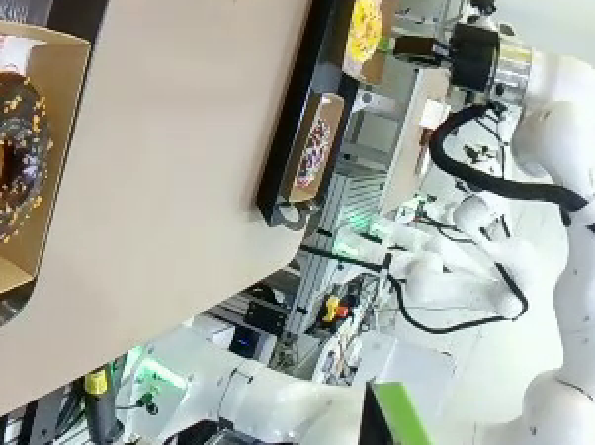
From where the picture was taken, pixel <315, 321> is about 2740 mm away.
From where the picture was taken, pixel <167, 432> is about 1125 mm away.
From where the picture was taken, pixel <317, 264> is about 2536 mm away.
From where the picture was taken, pixel <117, 149> is about 508 mm away.
From where the picture was taken, pixel <497, 58> is about 947 mm away.
